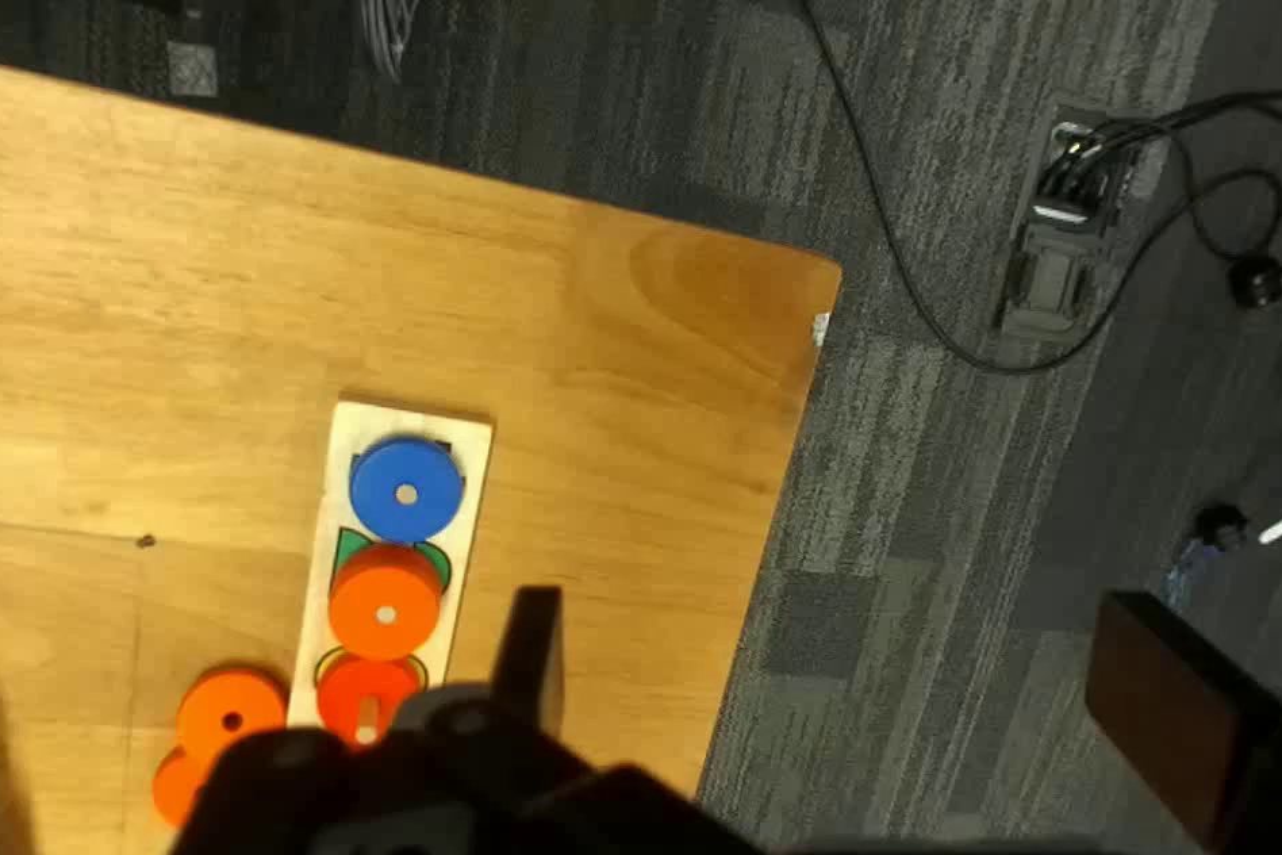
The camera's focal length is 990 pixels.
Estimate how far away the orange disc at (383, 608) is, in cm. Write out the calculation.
Physical size ≈ 4.0 cm
Edges: (378, 659), (390, 545)
Size in the image = √((390 - 378)² + (659 - 545)²) = 115 px
Distance = focal length · physical size / size in the image = 990 · 4.0 / 115 = 34.4 cm
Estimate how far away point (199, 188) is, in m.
0.314
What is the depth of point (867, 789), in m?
1.631
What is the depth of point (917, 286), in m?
1.351
